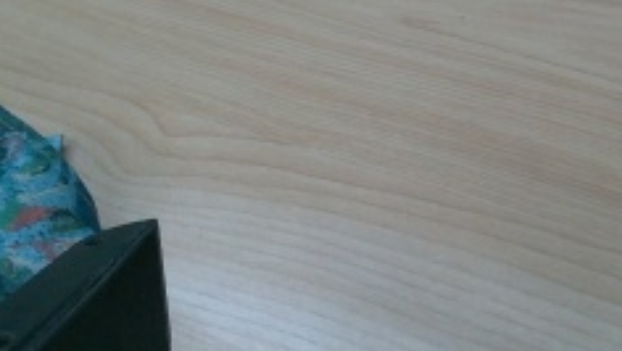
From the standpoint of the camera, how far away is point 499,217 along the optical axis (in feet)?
0.671

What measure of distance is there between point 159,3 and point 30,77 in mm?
80

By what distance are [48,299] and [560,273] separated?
0.164 metres

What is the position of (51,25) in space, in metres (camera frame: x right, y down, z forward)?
(-0.148, -0.086, 0.349)

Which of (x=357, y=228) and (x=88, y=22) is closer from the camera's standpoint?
(x=357, y=228)

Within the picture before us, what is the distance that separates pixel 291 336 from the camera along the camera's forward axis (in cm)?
19.4

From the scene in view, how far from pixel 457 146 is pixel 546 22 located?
87 millimetres

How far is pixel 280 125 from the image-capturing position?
0.846 ft

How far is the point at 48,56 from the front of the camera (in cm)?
32.9

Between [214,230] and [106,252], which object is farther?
[214,230]

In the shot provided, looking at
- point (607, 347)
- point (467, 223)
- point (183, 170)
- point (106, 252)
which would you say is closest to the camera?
point (106, 252)

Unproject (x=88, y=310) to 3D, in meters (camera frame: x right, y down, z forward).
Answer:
(-0.028, 0.017, 0.073)

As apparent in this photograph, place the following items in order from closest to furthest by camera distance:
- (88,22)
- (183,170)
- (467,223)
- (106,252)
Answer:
(106,252), (467,223), (183,170), (88,22)

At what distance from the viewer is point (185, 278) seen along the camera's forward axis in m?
0.219

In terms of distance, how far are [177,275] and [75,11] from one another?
207 mm

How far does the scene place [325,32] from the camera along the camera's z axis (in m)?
0.292

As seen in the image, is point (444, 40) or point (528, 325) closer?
point (528, 325)

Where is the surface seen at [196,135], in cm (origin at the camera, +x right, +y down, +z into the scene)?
(-5.1, -1.7, 26.5)

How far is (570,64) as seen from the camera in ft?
0.802

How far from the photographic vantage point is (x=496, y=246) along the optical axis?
19.8 cm

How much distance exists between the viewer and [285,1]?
316 mm

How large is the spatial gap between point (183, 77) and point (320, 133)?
8.5 centimetres

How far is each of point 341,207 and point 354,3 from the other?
5.12 inches
